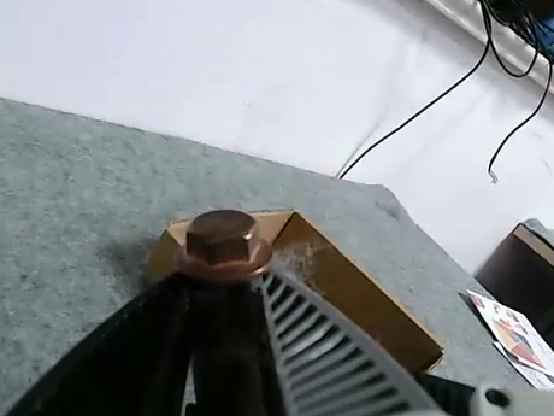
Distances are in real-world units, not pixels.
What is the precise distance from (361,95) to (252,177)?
0.176 metres

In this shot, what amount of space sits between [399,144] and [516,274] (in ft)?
1.952

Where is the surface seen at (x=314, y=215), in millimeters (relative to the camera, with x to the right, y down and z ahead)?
(38, 7, 550)

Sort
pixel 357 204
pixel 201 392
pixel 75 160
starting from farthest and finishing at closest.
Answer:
pixel 357 204 > pixel 75 160 > pixel 201 392

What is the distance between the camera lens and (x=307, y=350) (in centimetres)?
9.7

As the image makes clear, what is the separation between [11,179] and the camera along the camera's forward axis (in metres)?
0.335

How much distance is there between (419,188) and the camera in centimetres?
80.8

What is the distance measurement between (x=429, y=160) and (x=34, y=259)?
0.605m

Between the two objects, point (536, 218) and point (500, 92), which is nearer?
point (500, 92)

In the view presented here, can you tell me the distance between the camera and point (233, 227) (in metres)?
0.119

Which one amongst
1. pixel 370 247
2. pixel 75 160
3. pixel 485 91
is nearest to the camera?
pixel 75 160

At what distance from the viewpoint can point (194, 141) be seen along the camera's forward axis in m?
0.542

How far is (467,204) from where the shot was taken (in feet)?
2.966

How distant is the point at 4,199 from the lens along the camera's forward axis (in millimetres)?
316

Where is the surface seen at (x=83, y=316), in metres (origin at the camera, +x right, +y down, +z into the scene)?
(-0.100, 0.056, 0.277)

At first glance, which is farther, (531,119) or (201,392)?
(531,119)

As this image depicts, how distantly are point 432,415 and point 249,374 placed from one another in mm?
51

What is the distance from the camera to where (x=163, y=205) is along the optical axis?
1.340ft

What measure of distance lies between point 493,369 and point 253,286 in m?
0.439

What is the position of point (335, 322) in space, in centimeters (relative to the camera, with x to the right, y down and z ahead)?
(1.1, 2.2, 10.5)

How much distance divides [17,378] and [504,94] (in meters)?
0.725

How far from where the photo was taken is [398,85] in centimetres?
64.5

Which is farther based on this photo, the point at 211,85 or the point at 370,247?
the point at 370,247
